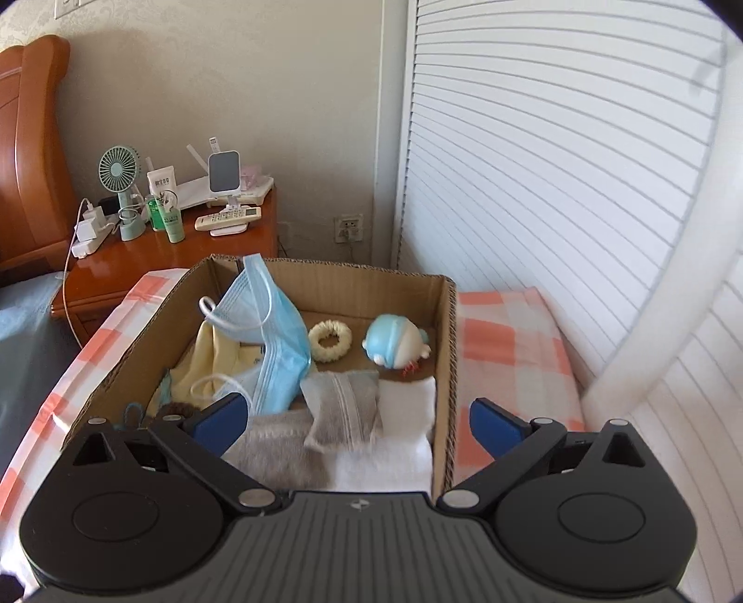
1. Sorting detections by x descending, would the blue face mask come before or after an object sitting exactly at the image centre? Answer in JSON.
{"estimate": "after"}
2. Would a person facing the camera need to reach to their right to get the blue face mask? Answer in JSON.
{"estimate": "yes"}
